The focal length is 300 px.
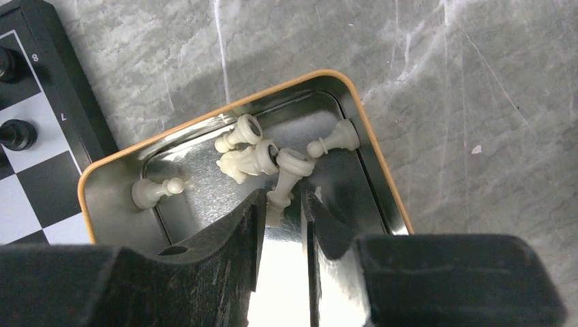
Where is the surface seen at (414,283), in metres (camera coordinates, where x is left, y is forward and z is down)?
(-0.013, 0.032, 0.013)

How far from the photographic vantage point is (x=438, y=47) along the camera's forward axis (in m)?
0.15

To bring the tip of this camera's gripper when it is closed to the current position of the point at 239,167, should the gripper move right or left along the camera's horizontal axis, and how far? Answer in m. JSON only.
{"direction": "left", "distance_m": 0.022}

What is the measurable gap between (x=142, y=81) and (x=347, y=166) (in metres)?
0.12

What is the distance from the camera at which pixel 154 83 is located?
0.16 meters

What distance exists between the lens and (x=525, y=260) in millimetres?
34

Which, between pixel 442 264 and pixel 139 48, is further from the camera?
pixel 139 48

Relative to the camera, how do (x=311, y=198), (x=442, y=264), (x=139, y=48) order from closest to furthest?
1. (x=442, y=264)
2. (x=311, y=198)
3. (x=139, y=48)

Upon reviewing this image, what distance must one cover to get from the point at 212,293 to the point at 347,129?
0.316 feet

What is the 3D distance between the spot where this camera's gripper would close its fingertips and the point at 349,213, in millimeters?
37

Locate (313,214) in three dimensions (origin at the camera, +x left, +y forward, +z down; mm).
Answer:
(-7, 113, 20)

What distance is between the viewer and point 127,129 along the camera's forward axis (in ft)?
0.54

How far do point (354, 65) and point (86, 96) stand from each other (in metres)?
0.14

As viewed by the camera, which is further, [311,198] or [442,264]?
[311,198]

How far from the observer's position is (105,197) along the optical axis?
12.7cm

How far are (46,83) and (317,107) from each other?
0.453 feet

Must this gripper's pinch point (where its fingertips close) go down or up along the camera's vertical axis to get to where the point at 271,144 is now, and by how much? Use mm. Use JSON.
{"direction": "up", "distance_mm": 27}

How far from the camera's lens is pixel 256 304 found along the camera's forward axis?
16.5cm

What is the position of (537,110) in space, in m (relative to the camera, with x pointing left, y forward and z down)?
(-0.126, 0.152, -0.027)

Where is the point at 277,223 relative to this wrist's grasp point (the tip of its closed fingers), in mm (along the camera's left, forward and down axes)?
(3, 7, 13)

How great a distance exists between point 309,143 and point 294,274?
0.07 m

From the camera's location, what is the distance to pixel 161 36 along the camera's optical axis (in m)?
0.16

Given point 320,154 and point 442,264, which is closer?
point 442,264

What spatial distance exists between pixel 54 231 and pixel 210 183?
3.32 inches

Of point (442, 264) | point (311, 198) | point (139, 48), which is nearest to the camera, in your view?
point (442, 264)

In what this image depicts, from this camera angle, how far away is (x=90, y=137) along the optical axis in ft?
0.49

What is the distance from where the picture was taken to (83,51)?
162mm
